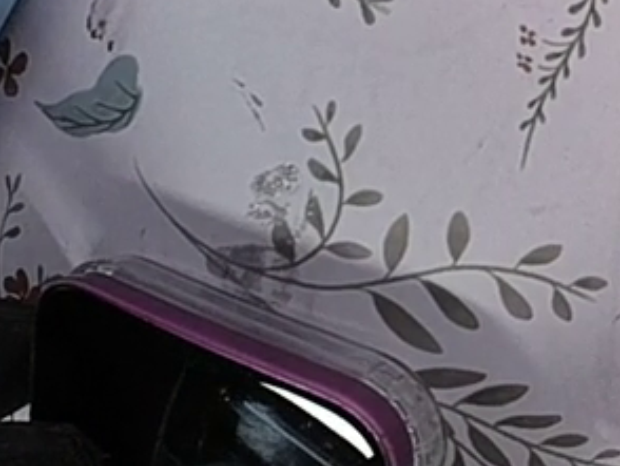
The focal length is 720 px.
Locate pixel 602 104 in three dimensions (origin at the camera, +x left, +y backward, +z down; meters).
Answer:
(-0.040, -0.092, -0.017)

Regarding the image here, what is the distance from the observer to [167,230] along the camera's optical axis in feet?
0.419

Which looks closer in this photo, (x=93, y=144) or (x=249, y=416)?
(x=249, y=416)

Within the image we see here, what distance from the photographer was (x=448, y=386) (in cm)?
10.8

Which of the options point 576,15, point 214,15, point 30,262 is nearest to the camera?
point 576,15

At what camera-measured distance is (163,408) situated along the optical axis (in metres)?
0.113

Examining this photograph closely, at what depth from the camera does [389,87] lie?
10.6cm

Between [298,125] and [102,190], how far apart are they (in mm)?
44

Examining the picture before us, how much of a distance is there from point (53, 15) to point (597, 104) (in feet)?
0.344

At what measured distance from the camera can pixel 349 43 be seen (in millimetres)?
108

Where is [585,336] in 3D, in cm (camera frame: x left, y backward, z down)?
(-3.9, -9.8, 1.5)

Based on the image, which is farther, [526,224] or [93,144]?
[93,144]

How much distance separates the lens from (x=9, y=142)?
0.145 meters

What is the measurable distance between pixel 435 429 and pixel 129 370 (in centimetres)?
5.0

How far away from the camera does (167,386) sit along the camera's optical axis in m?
0.112

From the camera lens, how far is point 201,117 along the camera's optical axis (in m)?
0.122

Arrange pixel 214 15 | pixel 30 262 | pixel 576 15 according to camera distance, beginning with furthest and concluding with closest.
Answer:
1. pixel 30 262
2. pixel 214 15
3. pixel 576 15

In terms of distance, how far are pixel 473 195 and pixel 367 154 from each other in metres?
0.017

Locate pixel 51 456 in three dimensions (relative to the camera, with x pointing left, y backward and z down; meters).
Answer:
(0.040, -0.103, 0.035)

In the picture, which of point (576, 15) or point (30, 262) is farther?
point (30, 262)

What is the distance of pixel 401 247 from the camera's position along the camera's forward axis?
10.8cm

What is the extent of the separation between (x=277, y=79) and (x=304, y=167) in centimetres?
1.5
